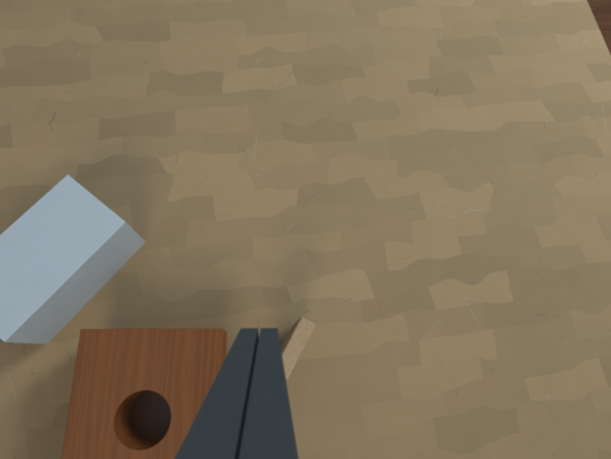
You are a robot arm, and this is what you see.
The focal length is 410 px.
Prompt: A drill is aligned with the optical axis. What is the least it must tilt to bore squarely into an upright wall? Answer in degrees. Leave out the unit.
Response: 72

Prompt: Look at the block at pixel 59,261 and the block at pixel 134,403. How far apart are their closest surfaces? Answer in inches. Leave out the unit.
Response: 1

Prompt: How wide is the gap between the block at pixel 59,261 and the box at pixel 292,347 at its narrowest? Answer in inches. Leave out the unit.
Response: 6

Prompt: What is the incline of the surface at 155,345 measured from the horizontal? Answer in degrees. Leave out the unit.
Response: 0

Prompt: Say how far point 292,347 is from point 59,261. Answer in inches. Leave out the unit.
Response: 7

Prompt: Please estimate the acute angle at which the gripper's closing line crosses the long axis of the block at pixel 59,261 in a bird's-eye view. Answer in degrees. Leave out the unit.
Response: 52

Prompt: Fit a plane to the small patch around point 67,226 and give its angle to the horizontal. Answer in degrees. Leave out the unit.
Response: 0

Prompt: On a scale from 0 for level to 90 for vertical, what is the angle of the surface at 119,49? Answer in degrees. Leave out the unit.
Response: 0

